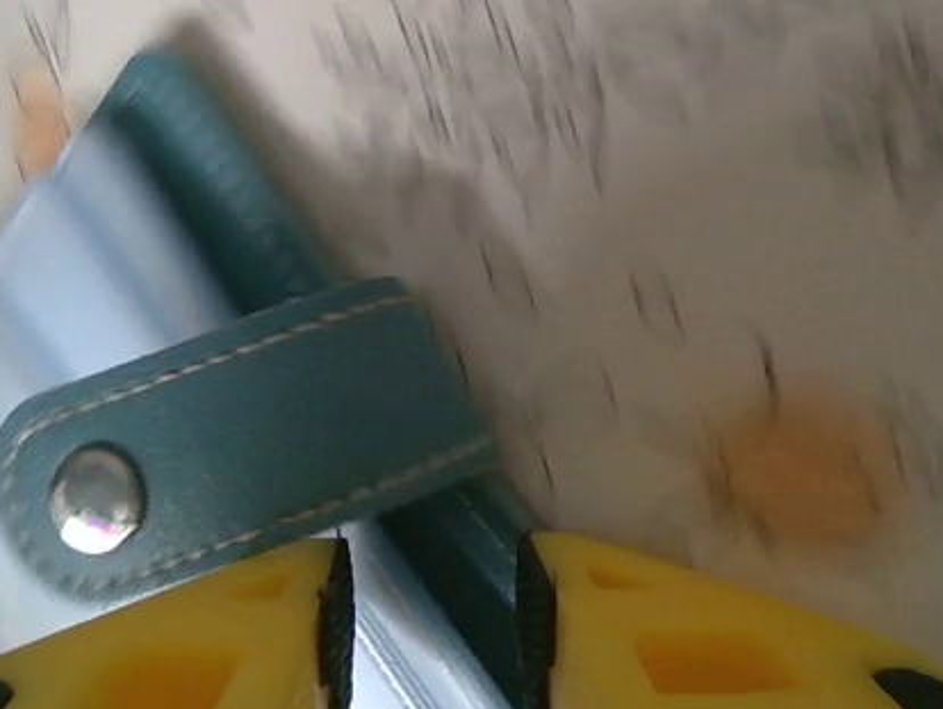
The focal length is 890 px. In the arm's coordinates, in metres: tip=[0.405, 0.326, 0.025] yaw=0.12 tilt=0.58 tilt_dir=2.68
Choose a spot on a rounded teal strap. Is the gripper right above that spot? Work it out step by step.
Rounded teal strap: pixel (260, 432)
Going straight down, the gripper lands at: (467, 545)
Gap right in the picture ≈ -0.019 m
Gap up in the picture ≈ 0.014 m
Picture right, in the arm's axes = (cos(yaw), sin(yaw)) = (cos(0.12), sin(0.12)) = (0.993, 0.120)
Picture up, in the arm's axes = (-sin(yaw), cos(yaw)) = (-0.120, 0.993)
Move = gap right × picture right + gap up × picture up = -0.019 × (0.993, 0.120) + 0.014 × (-0.120, 0.993) = (-0.021, 0.012) m
Target = tip + move = (0.405, 0.326) + (-0.021, 0.012) = (0.384, 0.338) m
Distance to move = √((-0.021)² + 0.012²) = 0.024 m
Lined up (within 0.02 m)? 0.024 ≥ 0.02, so no
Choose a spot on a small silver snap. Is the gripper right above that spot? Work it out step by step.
Small silver snap: pixel (96, 500)
Going straight down, the gripper lands at: (467, 545)
Gap right in the picture ≈ -0.038 m
Gap up in the picture ≈ 0.006 m
Picture right, in the arm's axes = (cos(yaw), sin(yaw)) = (cos(0.12), sin(0.12)) = (0.993, 0.120)
Picture up, in the arm's axes = (-sin(yaw), cos(yaw)) = (-0.120, 0.993)
Move = gap right × picture right + gap up × picture up = -0.038 × (0.993, 0.120) + 0.006 × (-0.120, 0.993) = (-0.038, 0.001) m
Target = tip + move = (0.405, 0.326) + (-0.038, 0.001) = (0.367, 0.327) m
Distance to move = √((-0.038)² + 0.001²) = 0.038 m
Lined up (within 0.02 m)? 0.038 ≥ 0.02, so no
